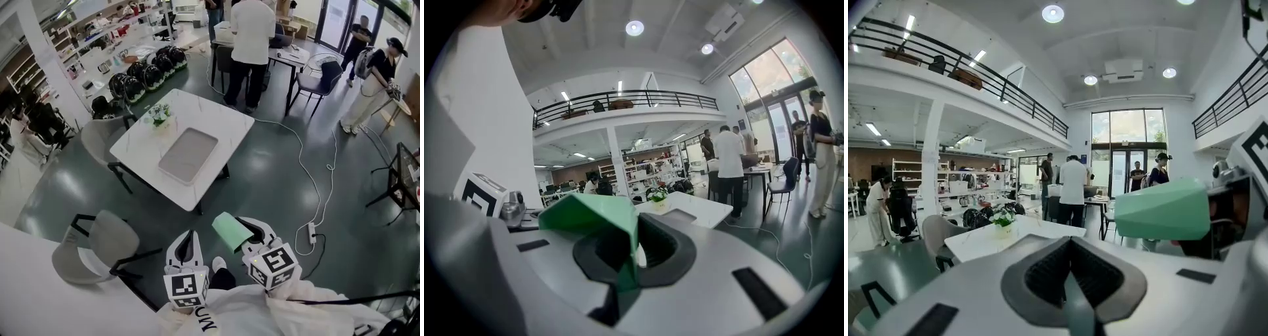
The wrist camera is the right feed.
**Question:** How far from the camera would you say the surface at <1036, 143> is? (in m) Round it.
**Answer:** about 5.28 m

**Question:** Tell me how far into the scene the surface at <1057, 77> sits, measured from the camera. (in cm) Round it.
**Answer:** about 471 cm

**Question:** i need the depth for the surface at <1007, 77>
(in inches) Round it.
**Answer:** about 159 in

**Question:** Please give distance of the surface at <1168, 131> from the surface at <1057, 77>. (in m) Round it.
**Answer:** about 5.29 m

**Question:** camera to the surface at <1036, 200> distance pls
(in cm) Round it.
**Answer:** about 522 cm

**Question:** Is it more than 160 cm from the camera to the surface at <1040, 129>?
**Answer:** yes

